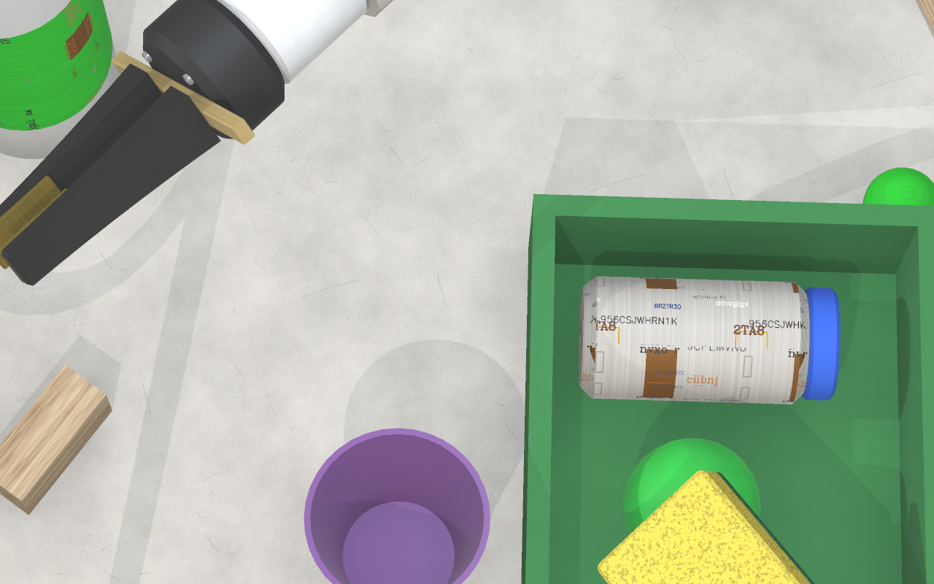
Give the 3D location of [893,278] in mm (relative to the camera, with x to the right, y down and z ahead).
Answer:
(219, -7, 1500)

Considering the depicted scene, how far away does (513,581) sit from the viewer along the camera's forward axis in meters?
1.450

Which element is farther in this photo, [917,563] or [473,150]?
[473,150]

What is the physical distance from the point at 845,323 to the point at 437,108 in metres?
0.240

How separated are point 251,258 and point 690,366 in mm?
239

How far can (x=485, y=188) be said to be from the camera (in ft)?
4.973

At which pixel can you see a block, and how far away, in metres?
(49, 438), 1.441 metres

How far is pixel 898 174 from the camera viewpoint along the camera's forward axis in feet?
4.865

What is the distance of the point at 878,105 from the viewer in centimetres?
153.4

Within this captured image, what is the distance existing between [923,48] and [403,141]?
28.0 centimetres

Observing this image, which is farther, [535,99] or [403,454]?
[535,99]

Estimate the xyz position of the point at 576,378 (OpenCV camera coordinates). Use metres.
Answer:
(0.056, 0.044, 1.481)

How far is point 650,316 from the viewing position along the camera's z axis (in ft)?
4.683

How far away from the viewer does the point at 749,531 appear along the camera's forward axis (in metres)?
1.351

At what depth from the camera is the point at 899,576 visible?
145.0 cm

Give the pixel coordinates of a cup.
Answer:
(397, 512)

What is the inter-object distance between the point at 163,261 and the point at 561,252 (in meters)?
0.205

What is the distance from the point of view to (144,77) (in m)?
1.144
